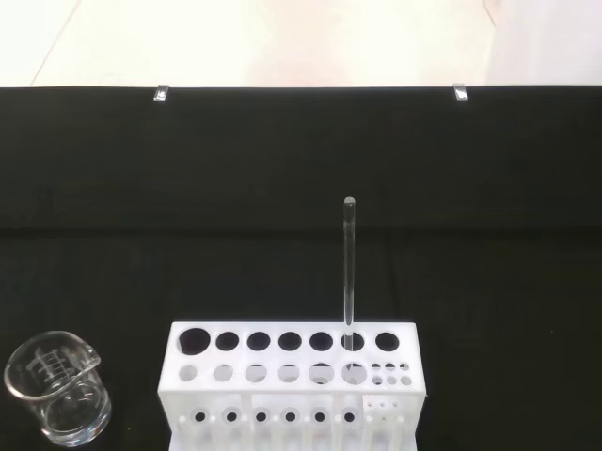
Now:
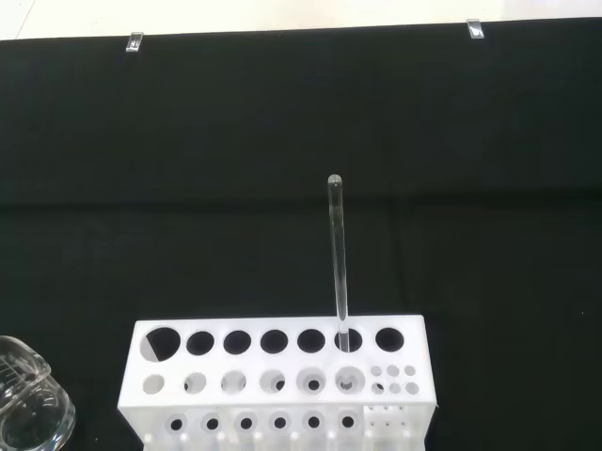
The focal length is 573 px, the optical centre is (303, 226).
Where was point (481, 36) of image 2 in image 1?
[465, 98]
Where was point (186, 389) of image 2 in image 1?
[216, 378]
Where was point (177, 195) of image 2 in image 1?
[199, 225]
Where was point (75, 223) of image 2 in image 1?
[109, 245]
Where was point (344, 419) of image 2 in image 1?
[346, 414]
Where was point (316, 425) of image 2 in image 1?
[322, 419]
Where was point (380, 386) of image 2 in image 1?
[379, 378]
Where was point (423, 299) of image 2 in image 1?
[414, 314]
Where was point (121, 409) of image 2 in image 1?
[161, 393]
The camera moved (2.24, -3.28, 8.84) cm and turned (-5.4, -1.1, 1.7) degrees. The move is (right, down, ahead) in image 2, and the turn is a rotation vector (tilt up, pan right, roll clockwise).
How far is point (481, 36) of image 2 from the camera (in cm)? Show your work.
Match in image 1: (465, 98)
Lens distortion: small
Without the rotation = (465, 98) rotated by (5.4, 1.1, -1.7) degrees = (477, 34)
Disparity in x = 477 - 481 = -4 px, too small to triangulate
Estimated depth ~ 83.4 cm
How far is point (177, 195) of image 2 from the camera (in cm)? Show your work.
Match in image 1: (199, 225)
Lens distortion: small
Without the rotation = (199, 225) rotated by (5.4, 1.1, -1.7) degrees = (209, 174)
Disparity in x = 209 - 177 = 32 px
Pixels from centre = 209 - 303 = -94 px
Depth = (focal length * move right - pixels from centre * move ahead) / disparity = (573 * 2.24 - (-94) * 8.84) / 32 = (1283.52 - (-830.96)) / 32 = 2114.48 / 32 = 66.1 cm
